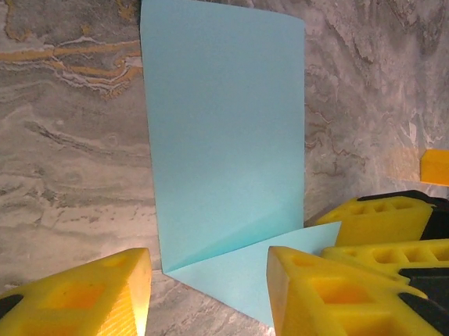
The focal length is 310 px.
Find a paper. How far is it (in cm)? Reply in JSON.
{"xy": [224, 64], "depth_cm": 13.0}
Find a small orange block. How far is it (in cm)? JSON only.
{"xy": [435, 162], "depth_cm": 35.7}
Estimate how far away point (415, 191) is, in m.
0.185
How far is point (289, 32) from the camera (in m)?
0.160
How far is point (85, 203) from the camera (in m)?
0.096
